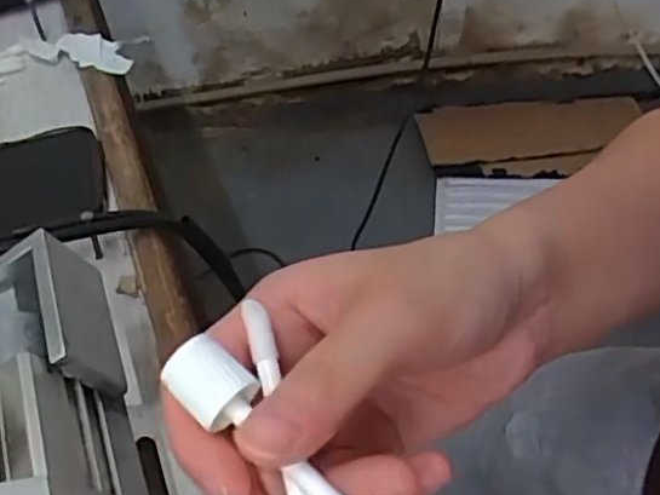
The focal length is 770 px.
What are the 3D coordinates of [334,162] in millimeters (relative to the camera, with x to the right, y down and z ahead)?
(8, -173, 1584)

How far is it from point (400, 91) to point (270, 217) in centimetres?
36.0

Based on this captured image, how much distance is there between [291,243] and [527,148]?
0.514m

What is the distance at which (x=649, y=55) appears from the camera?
5.054ft

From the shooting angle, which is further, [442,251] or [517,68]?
[517,68]

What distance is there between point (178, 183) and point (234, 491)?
126.1cm

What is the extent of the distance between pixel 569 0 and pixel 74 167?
1.216 meters

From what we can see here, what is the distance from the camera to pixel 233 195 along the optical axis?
149.1 centimetres

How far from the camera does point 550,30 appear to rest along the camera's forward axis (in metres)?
1.485

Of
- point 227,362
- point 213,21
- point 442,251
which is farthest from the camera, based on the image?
point 213,21

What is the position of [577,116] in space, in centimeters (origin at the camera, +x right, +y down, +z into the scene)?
(49.3, -26.3, 160.3)

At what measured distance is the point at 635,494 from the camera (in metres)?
0.424

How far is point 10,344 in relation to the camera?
10.48 inches

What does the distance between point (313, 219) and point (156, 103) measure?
1.351 ft

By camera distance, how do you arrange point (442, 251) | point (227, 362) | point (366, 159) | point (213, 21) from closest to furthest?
point (227, 362) → point (442, 251) → point (213, 21) → point (366, 159)

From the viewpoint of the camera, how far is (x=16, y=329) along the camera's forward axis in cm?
27.3

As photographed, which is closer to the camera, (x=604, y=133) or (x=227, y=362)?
(x=227, y=362)

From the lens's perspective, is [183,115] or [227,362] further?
[183,115]

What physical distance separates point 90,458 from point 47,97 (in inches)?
12.55

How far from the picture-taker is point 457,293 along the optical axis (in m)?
0.222

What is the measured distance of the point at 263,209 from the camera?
5.031 feet

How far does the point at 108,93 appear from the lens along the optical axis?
481 millimetres

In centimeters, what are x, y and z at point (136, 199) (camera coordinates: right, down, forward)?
(-10.6, -2.6, 41.4)
